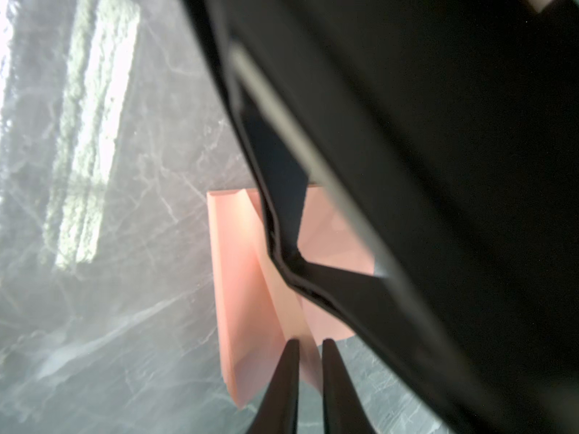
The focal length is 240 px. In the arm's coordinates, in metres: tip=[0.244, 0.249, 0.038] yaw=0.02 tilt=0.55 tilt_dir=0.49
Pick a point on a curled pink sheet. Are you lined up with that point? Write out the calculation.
Curled pink sheet: pixel (252, 342)
Spot straight below the gripper: (313, 350)
Error right in the picture ≈ -0.019 m
Error up in the picture ≈ -0.003 m
Picture right, in the arm's axes = (cos(yaw), sin(yaw)) = (cos(0.02), sin(0.02)) = (1.000, 0.020)
Picture up, in the arm's axes = (-sin(yaw), cos(yaw)) = (-0.020, 1.000)
Move = error right × picture right + error up × picture up = -0.019 × (1.000, 0.020) + (-0.003) × (-0.020, 1.000) = (-0.019, -0.003) m
New position = tip + move = (0.244, 0.249) + (-0.019, -0.003) = (0.225, 0.246) m
Distance to move = √((-0.019)² + (-0.003)²) = 0.019 m
Lined up (within 0.02 m)? 0.019 < 0.02, so yes
